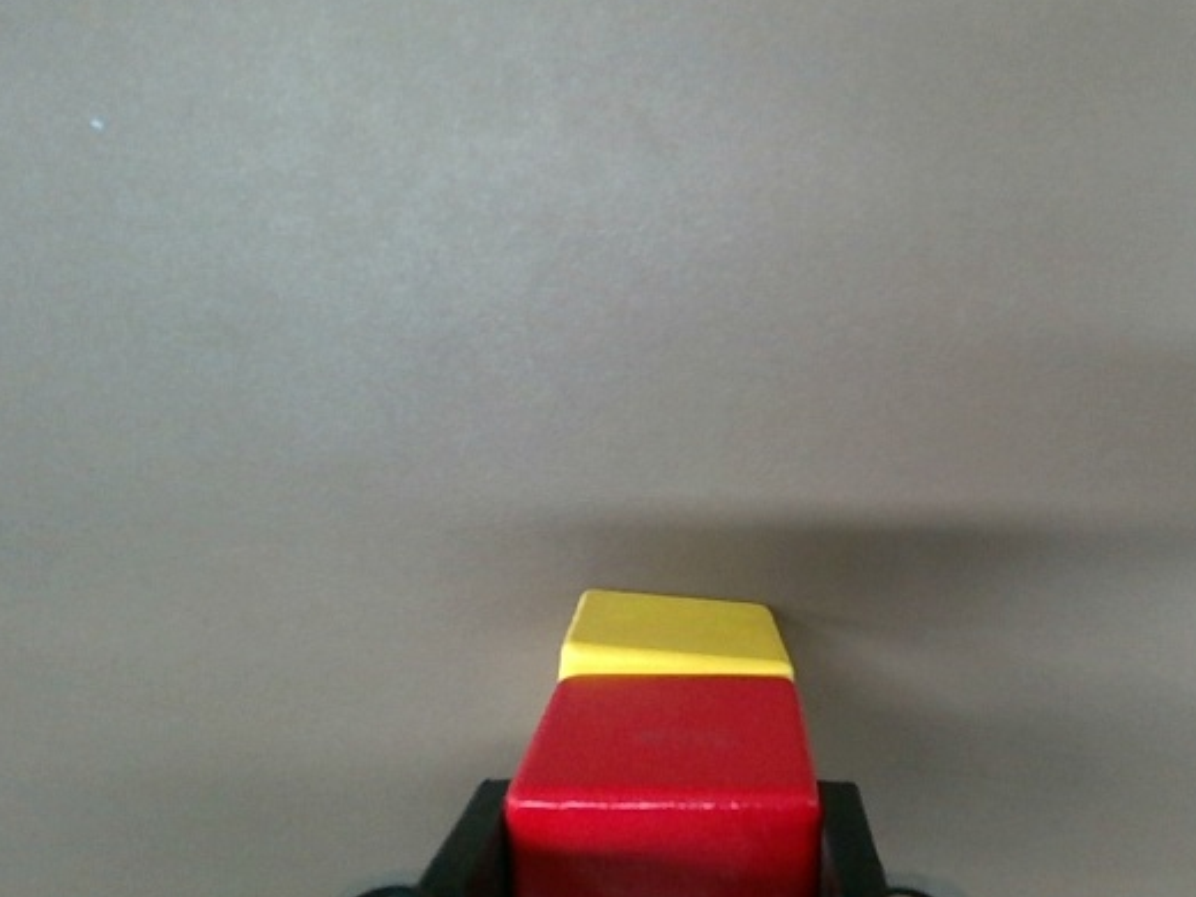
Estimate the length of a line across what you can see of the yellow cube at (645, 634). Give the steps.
Physical size ≈ 5.0 cm
Opposite edges: (567, 634), (781, 636)
Size in the image = sqrt((781 - 567)^2 + (636 - 634)^2) = 214 px
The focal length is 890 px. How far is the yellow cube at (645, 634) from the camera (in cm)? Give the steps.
Distance = focal length * physical size / size in the image = 890 * 5.0 / 214 = 20.8 cm
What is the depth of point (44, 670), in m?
0.231
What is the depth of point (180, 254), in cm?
21.8
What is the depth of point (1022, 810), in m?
0.250
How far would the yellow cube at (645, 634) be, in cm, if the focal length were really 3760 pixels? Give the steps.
Distance = focal length * physical size / size in the image = 3760 * 5.0 / 214 = 87.9 cm
